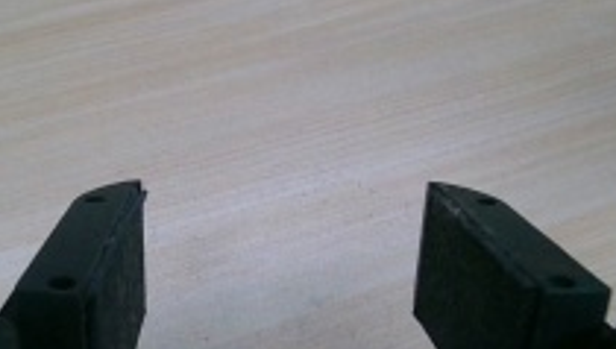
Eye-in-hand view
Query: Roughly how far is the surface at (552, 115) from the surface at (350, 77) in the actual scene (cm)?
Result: about 7 centimetres
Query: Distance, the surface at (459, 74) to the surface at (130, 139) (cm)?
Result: about 11 centimetres
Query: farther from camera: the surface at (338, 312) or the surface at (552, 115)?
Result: the surface at (552, 115)
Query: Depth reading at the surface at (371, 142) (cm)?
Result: about 19 centimetres
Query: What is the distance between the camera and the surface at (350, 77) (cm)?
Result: about 21 centimetres
